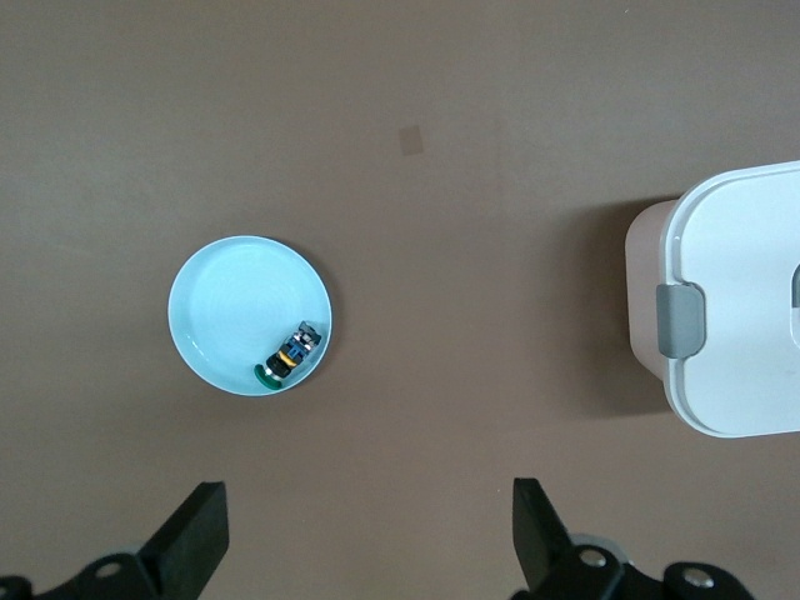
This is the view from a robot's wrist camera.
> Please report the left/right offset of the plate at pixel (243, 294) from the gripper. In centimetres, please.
left: 17.6 cm
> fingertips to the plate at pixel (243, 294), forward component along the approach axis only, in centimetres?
40.0 cm
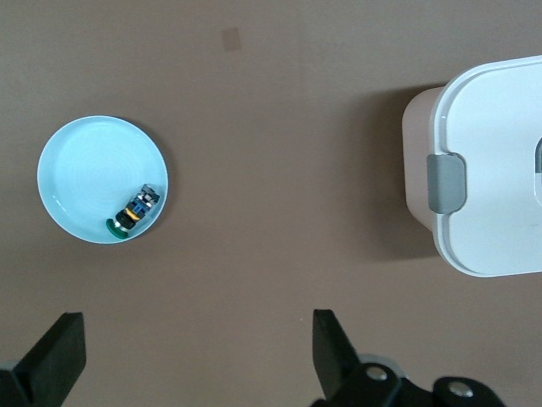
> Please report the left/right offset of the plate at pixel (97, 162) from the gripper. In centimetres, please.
left: 17.6 cm
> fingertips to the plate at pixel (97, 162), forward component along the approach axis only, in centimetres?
40.0 cm
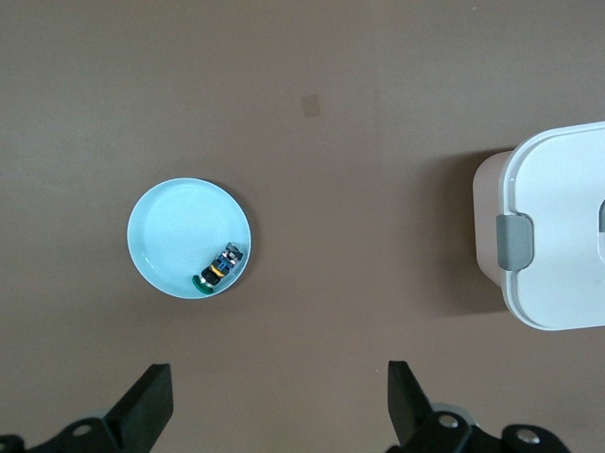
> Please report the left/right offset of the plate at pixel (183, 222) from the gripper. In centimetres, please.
left: 17.6 cm
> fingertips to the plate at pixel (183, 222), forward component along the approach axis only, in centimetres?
40.0 cm
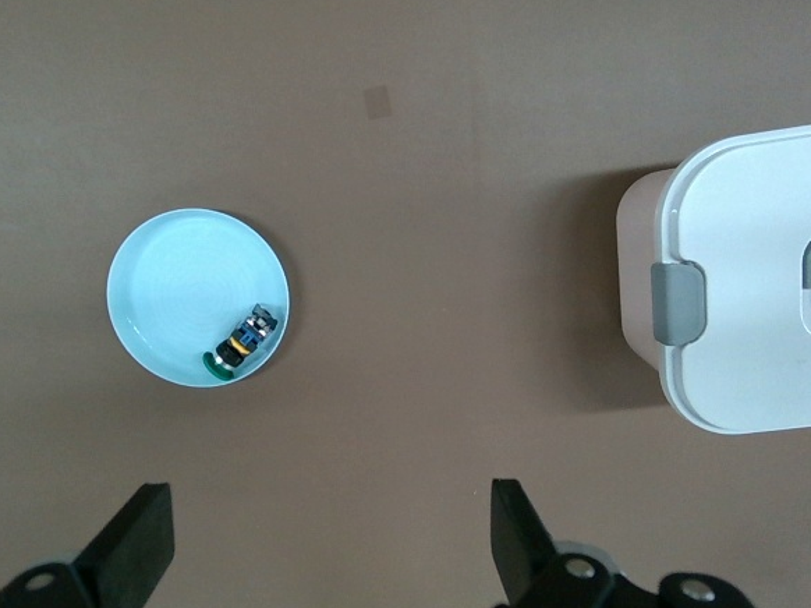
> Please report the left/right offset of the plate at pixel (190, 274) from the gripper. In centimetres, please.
left: 17.6 cm
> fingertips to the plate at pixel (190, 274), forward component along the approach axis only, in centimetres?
40.0 cm
